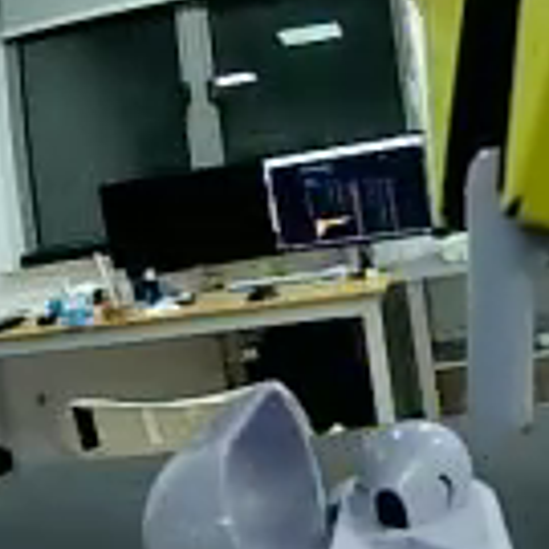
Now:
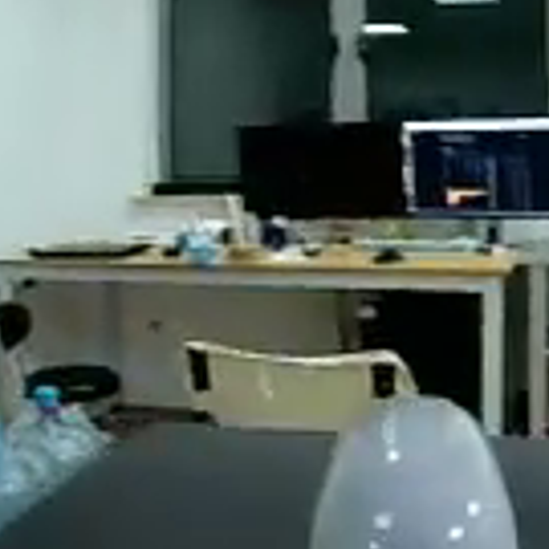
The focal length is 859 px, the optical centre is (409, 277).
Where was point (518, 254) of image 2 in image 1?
[392, 274]
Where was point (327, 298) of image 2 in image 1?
[207, 343]
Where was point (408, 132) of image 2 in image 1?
[269, 168]
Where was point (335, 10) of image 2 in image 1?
[183, 58]
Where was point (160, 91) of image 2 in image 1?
[18, 161]
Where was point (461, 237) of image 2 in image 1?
[333, 266]
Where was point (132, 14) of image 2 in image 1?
out of view
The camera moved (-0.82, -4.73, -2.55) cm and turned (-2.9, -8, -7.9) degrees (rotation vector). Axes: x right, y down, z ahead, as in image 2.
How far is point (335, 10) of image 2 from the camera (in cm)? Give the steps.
Match in image 1: (183, 58)
Lens distortion: too large to triangulate
Estimated depth ≈ 316.0 cm
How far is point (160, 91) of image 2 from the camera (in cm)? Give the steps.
Match in image 1: (18, 161)
Lens distortion: too large to triangulate
Estimated depth ≈ 328.6 cm
